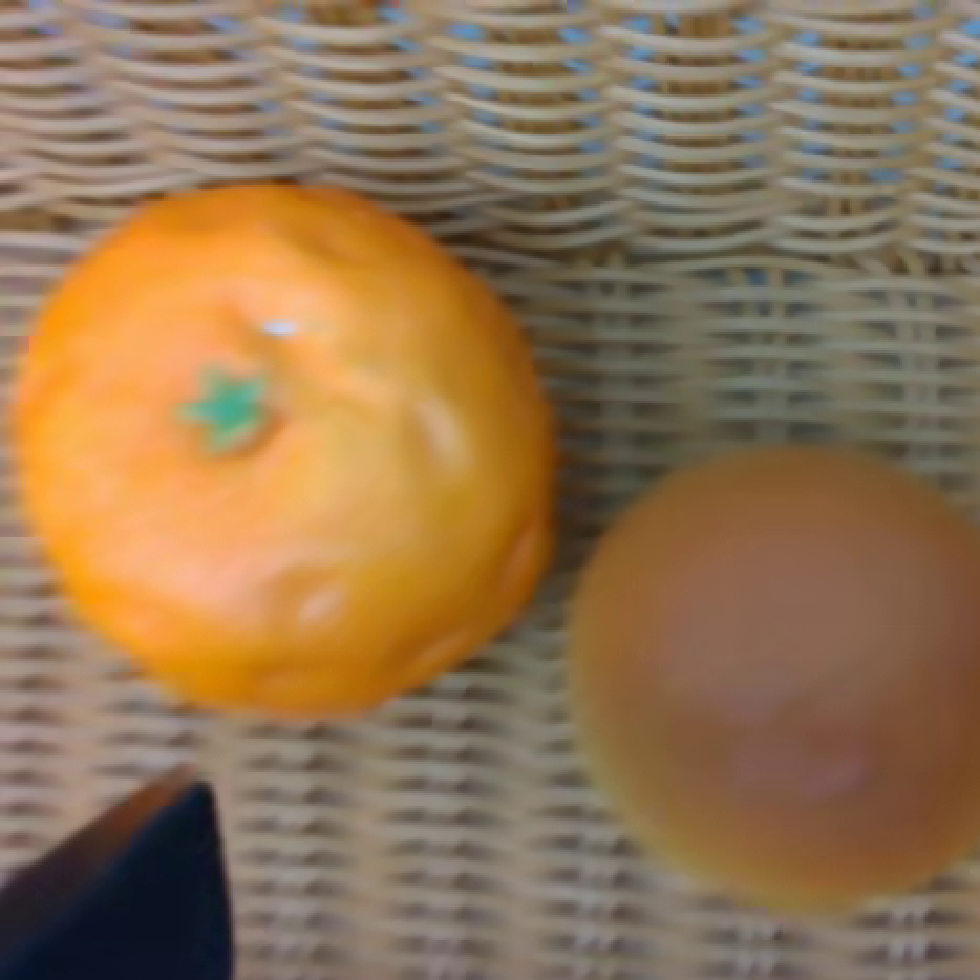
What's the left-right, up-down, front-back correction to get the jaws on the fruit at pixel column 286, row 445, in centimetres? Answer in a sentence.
To touch the fruit at pixel column 286, row 445, the robot must shift its gripper 5.2 cm left, 2.0 cm up and 5.3 cm forward.

